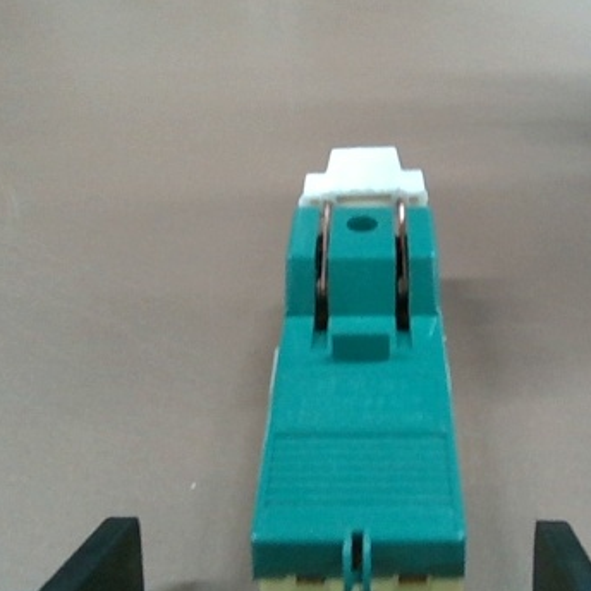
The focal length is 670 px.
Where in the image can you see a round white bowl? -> There isn't a round white bowl in this view.
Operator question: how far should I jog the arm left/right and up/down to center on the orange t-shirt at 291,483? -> No orange t-shirt in view, so I can't say.
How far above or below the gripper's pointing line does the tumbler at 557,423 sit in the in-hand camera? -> I don't see a tumbler.
